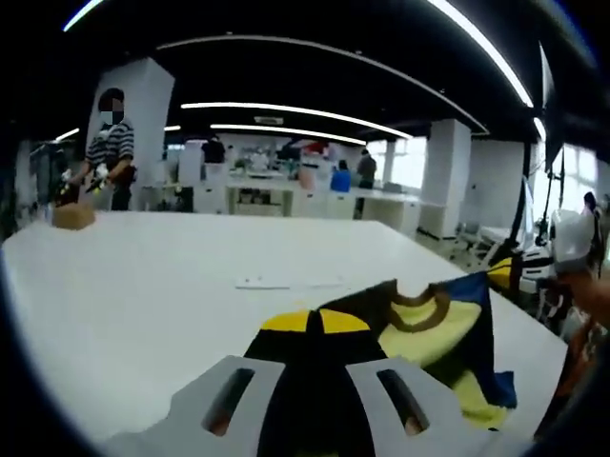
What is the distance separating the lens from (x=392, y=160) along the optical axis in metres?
5.47

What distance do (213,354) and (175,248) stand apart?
1.412 ft

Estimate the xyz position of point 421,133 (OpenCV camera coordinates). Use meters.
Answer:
(2.897, -2.446, 4.458)

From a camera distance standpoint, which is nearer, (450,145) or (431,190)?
(450,145)

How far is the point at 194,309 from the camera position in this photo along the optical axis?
0.31 meters

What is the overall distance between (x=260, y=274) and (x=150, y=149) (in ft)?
9.24

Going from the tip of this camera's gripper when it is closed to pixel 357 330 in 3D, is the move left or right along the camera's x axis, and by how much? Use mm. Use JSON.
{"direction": "right", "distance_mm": 24}

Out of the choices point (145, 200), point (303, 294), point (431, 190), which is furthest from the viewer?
point (431, 190)

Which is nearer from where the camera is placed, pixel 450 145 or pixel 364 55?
pixel 364 55

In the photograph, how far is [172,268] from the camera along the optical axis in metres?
0.43

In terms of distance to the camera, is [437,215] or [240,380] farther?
[437,215]

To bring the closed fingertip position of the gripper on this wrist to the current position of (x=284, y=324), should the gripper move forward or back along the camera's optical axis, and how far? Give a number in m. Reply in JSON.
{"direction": "back", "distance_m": 0.034}

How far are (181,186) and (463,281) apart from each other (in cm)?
246.4

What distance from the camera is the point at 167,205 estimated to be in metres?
2.29

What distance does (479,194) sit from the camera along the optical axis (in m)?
3.31

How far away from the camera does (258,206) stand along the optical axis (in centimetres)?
447.1

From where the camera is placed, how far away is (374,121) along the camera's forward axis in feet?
15.94

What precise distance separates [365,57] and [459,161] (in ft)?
9.06

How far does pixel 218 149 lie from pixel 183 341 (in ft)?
14.62

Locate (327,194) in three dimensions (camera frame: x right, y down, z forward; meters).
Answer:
(0.167, -0.365, 2.407)

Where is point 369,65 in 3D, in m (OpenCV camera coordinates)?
(0.845, -2.418, 2.263)

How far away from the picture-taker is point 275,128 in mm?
5598

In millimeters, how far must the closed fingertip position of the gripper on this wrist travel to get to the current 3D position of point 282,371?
69

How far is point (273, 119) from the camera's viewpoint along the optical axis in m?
5.45

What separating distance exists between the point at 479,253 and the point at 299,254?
2351 millimetres

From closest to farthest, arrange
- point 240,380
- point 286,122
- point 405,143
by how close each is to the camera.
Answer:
1. point 240,380
2. point 405,143
3. point 286,122

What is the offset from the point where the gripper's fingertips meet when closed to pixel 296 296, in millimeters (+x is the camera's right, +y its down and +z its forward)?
(-33, 102, 290)
